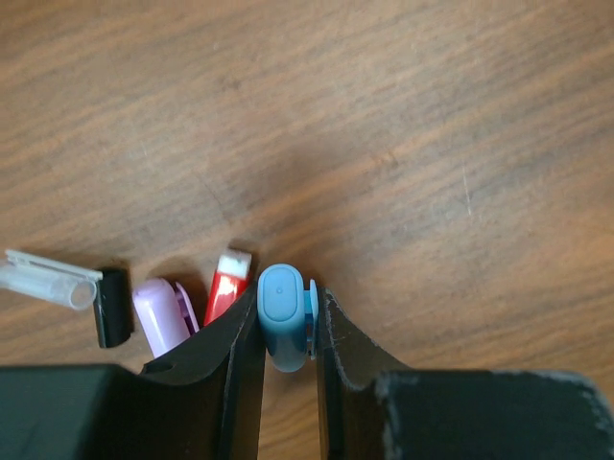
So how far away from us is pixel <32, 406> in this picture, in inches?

1.2

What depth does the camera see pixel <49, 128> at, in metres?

0.137

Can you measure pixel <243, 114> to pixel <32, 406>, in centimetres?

12.0

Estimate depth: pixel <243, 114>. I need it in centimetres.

13.7

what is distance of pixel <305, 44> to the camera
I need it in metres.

0.132

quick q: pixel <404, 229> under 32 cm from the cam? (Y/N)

Y

